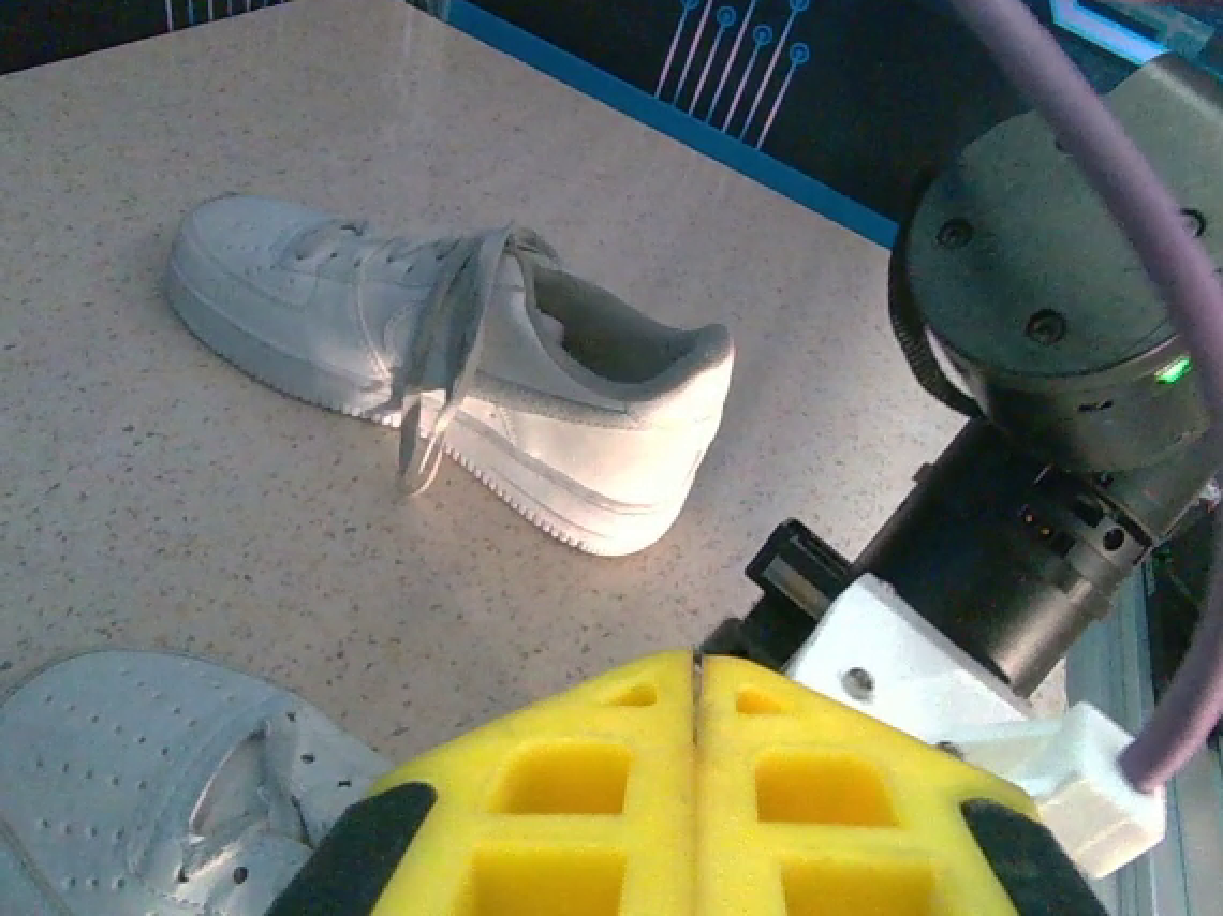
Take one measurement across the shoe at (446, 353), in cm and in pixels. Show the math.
True size ≈ 26.8 cm
Endpoints: (171, 262), (708, 441)
Size in the image = √((708 - 171)² + (441 - 262)²) = 566 px
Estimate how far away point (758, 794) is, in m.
0.069
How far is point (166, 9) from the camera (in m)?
0.582
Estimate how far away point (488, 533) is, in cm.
38.3
